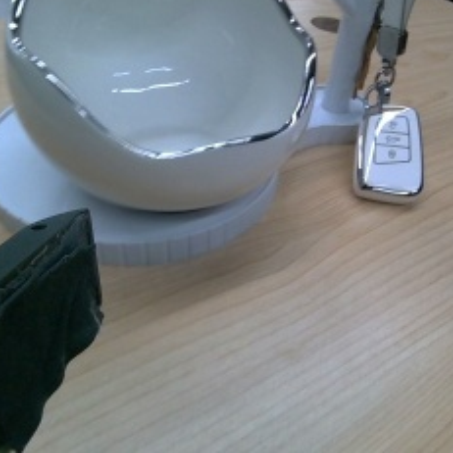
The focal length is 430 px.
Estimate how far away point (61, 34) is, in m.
0.186
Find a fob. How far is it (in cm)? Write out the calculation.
Pixel: (387, 153)
Edge pixels: (355, 151), (422, 156)
Apparent size = √((422 − 355)² + (156 − 151)²) = 67 px
Physical size ≈ 4.0 cm
Depth = focal length × physical size / apparent size = 430 × 4.0 / 67 = 25.7 cm
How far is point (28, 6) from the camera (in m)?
0.165
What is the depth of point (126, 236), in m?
0.196
